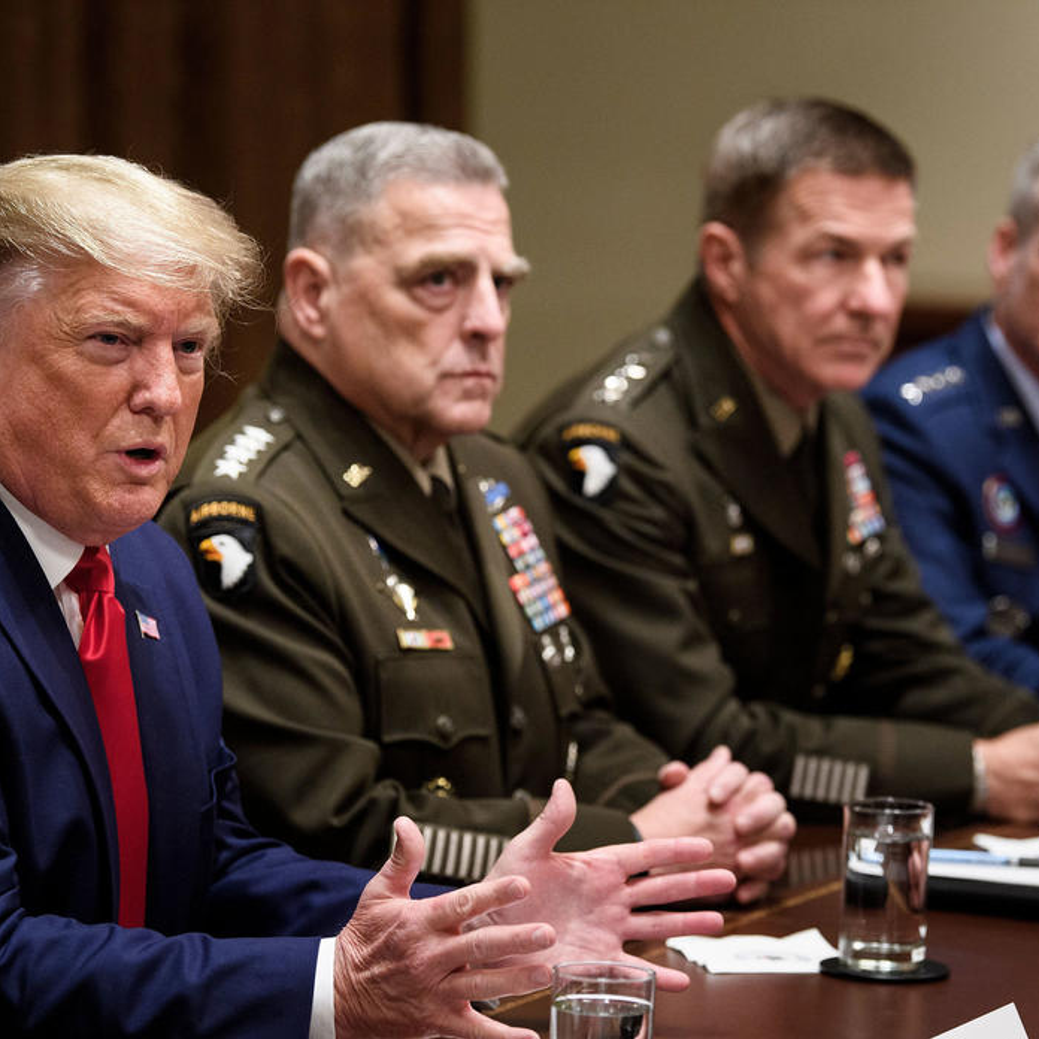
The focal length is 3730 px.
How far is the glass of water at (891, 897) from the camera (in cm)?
282.0
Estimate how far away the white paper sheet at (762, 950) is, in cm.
287.7
